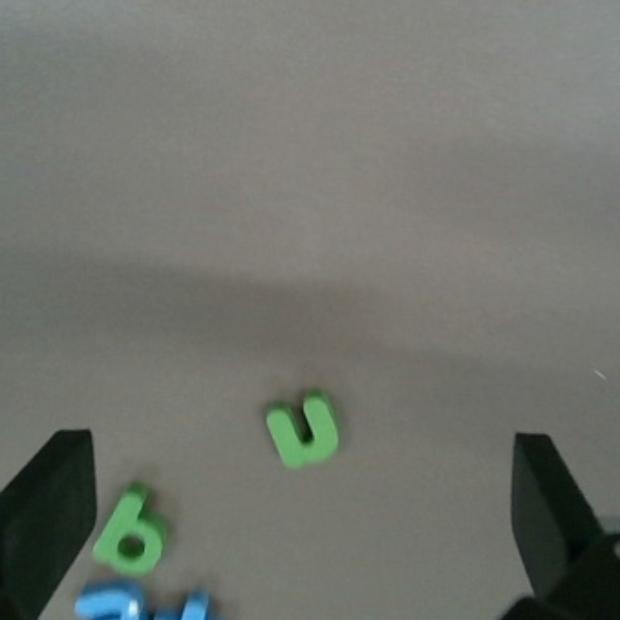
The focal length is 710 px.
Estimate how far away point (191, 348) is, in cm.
25.9
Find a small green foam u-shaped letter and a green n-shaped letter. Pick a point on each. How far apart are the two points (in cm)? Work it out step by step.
Small green foam u-shaped letter: pixel (308, 445), depth: about 25.8 cm
Green n-shaped letter: pixel (132, 536), depth: about 27.4 cm
Gap across the image: about 8.1 cm
Depth gap = 27.4 - 25.8 = 1.6 cm
Straight-line distance = sqrt(gap across the image^2 + depth gap^2) = sqrt(8.1^2 + 1.6^2) = 8.3 cm
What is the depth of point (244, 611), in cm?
28.2
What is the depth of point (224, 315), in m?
0.256
